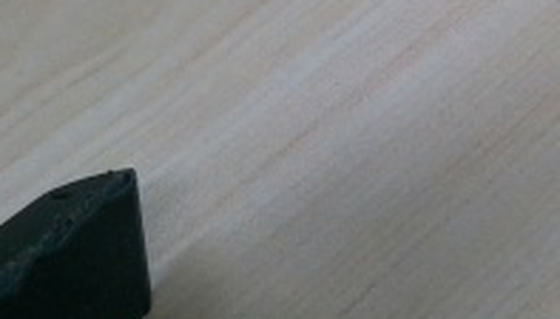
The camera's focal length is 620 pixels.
The camera is separated from the point at (63, 175) by 11.9 cm.
The point at (18, 98) lies at roughly 12.7 cm from the camera.
The range from the camera to the point at (27, 263) is 6.7 cm.
The Euclidean distance from the point at (154, 178) to the point at (27, 263) measures 4.9 cm.
From the point at (257, 143) to the point at (41, 98) it is 4.3 cm.
Going straight from the point at (132, 64) to the point at (63, 175) covers 2.5 cm.
In camera coordinates, the point at (154, 178) has a depth of 11.6 cm.
